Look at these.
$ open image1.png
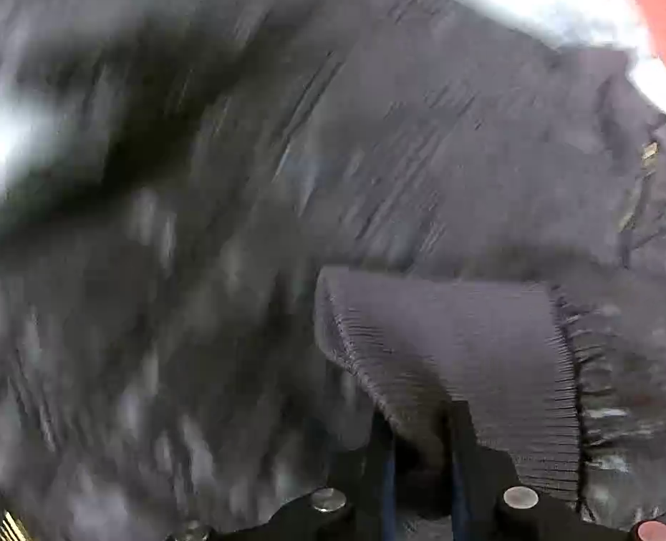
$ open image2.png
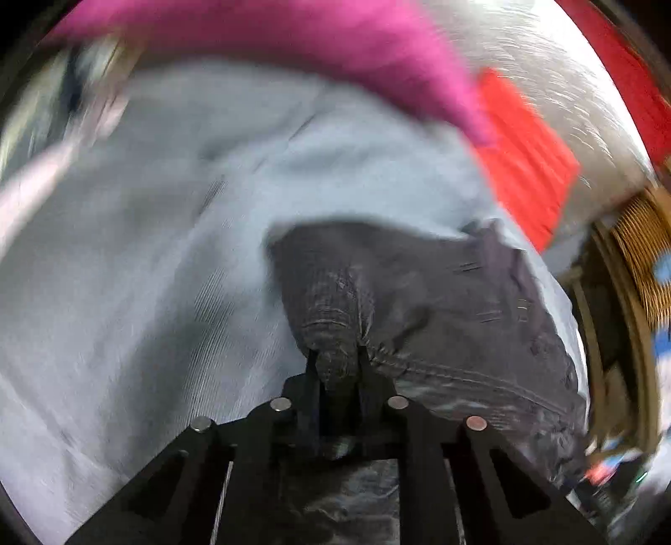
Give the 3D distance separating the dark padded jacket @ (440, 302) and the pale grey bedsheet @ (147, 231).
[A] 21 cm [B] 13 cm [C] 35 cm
[A] 21 cm
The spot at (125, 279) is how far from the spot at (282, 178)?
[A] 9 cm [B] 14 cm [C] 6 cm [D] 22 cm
[B] 14 cm
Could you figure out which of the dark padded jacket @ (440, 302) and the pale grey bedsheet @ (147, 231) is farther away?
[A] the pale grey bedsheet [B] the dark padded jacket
[B] the dark padded jacket
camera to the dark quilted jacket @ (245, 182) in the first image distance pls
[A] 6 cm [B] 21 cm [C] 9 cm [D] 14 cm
[D] 14 cm
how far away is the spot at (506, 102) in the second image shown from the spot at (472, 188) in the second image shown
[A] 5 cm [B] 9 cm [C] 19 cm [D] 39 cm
[D] 39 cm
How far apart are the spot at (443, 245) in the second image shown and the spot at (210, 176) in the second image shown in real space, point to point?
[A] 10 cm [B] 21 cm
[B] 21 cm
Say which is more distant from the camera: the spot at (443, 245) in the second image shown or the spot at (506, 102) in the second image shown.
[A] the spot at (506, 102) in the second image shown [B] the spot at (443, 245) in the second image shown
[A] the spot at (506, 102) in the second image shown
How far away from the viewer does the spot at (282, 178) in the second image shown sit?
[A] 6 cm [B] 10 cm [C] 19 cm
[C] 19 cm
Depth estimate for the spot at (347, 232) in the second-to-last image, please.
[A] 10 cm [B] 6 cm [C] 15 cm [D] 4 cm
[C] 15 cm
